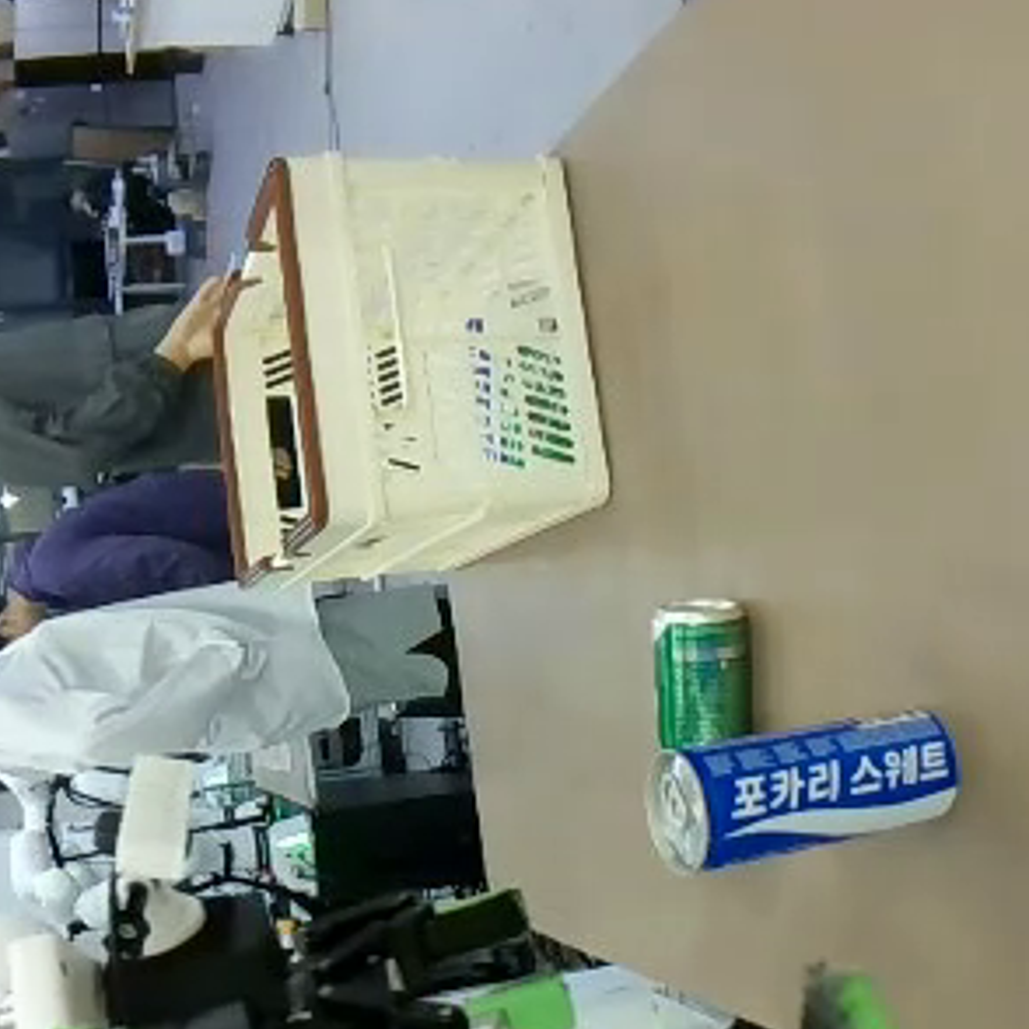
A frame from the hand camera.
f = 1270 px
Set the gripper width for the blue can located at (806,785): how wide is it?
about 0.048m
which one is more distant the blue can located at (806,785) or the green can located at (705,673)
the green can
distance from camera to the basket located at (411,355)?
about 0.792m
